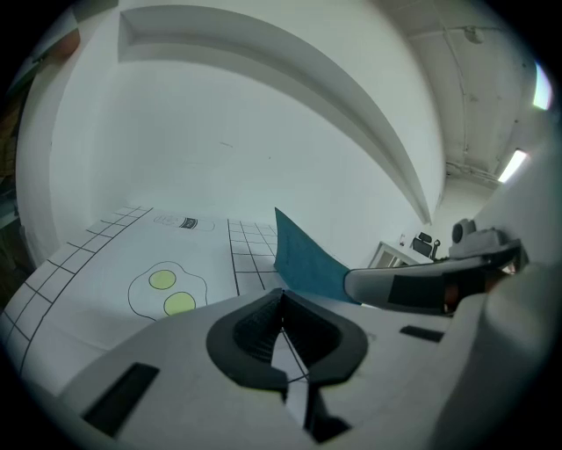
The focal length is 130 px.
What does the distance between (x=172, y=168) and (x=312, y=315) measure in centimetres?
56.1

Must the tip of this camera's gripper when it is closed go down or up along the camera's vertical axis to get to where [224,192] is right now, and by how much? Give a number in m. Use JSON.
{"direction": "up", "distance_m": 0.176}

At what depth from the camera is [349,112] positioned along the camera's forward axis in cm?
54.2

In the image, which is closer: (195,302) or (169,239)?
(195,302)

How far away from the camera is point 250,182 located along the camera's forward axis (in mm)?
508

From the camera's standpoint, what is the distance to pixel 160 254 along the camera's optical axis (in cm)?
21.3

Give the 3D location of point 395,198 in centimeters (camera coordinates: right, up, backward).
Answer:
(112.3, 26.2, -105.7)

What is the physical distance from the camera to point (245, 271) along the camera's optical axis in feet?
0.881

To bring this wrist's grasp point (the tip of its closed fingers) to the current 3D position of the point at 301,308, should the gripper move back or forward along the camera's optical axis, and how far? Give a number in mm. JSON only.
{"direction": "back", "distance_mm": 34}

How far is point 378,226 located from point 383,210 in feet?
0.512

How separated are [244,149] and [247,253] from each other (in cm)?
37.8

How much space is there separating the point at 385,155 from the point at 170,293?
4.226 feet

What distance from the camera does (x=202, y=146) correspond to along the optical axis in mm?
385

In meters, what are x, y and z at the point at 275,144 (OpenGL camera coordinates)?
(-0.025, 0.323, -0.485)

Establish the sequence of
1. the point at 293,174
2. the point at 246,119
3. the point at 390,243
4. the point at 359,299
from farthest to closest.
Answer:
the point at 390,243 → the point at 293,174 → the point at 246,119 → the point at 359,299

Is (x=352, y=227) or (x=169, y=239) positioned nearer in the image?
(x=169, y=239)

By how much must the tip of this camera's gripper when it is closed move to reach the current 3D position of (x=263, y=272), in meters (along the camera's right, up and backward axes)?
(-0.047, -0.054, -0.173)

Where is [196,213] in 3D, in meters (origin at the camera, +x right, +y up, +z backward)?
(-0.331, 0.045, -0.463)

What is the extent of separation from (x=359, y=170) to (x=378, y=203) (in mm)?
421

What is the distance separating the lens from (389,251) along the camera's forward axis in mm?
1165

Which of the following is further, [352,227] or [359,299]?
[352,227]

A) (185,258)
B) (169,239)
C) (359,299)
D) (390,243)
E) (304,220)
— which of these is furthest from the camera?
(390,243)

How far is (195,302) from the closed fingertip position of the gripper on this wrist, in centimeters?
15.7

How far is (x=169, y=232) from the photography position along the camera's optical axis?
29.6 centimetres

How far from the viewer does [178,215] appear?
1.315 feet

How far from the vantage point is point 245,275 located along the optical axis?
0.838 ft

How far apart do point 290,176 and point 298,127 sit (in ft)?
0.707
